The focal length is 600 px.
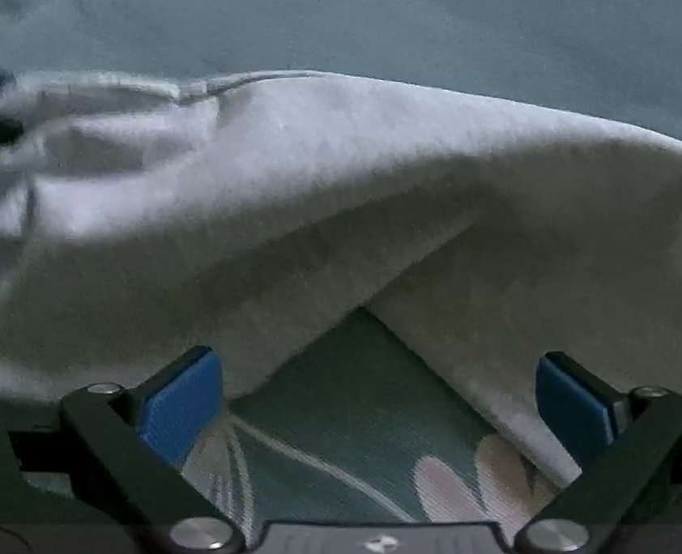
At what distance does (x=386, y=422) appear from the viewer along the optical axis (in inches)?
7.36

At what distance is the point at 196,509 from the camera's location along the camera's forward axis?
63 mm

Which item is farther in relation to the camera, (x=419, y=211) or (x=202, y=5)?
(x=202, y=5)

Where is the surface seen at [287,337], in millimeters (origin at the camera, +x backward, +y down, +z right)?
(-192, 19, -17)

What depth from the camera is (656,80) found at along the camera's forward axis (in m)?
0.223

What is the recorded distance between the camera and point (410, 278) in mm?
201

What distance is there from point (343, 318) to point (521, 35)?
14.4cm

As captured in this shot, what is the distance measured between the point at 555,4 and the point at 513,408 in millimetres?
180

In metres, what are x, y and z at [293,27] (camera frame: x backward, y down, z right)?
(-0.244, -0.108, -0.022)

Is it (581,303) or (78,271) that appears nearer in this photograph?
(78,271)

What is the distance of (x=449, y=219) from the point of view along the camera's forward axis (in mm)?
191

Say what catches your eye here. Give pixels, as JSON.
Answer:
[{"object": "grey garment", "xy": [402, 181]}]

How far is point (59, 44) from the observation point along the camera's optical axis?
25.5cm

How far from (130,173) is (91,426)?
4.28 inches

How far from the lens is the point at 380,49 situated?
23.6 centimetres

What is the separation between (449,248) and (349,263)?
0.035 meters

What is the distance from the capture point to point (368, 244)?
0.192 m
